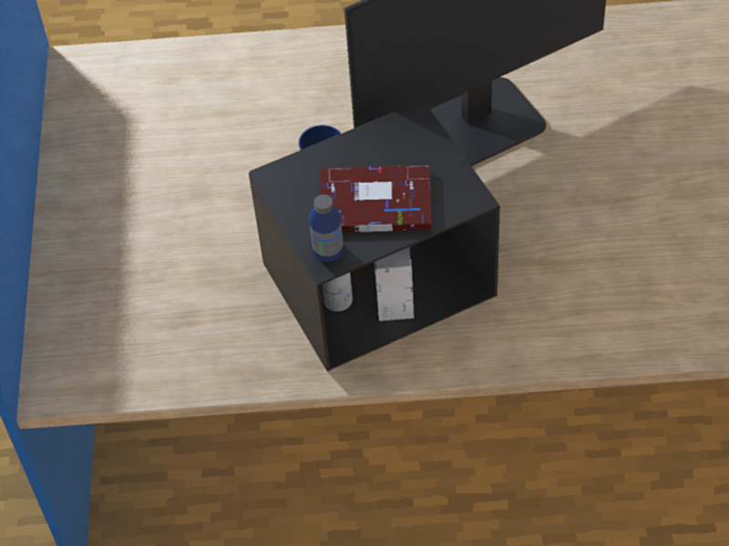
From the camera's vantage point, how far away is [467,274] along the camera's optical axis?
301.4 centimetres

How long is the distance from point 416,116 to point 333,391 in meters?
0.51

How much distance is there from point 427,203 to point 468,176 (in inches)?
4.05

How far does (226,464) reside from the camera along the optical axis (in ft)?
11.69

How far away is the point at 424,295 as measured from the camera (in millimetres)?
2991

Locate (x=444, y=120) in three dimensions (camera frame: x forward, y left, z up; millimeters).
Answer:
(3238, -159, 304)

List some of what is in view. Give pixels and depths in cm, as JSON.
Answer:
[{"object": "book", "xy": [380, 197], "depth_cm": 278.0}, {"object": "monitor", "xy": [459, 62], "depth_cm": 305.6}]

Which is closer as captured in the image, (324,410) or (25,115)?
(25,115)

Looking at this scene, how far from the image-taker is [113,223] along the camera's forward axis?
123.42 inches

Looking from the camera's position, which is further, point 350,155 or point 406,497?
point 406,497

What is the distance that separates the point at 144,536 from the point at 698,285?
1.30 m

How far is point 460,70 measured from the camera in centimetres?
307.5

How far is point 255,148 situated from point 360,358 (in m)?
0.55

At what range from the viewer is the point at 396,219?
274.9 cm

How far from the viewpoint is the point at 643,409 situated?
359.8 cm

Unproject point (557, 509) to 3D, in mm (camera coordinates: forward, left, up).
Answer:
(3461, -410, -503)

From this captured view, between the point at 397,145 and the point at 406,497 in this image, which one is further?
the point at 406,497

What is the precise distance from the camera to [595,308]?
2.96 m
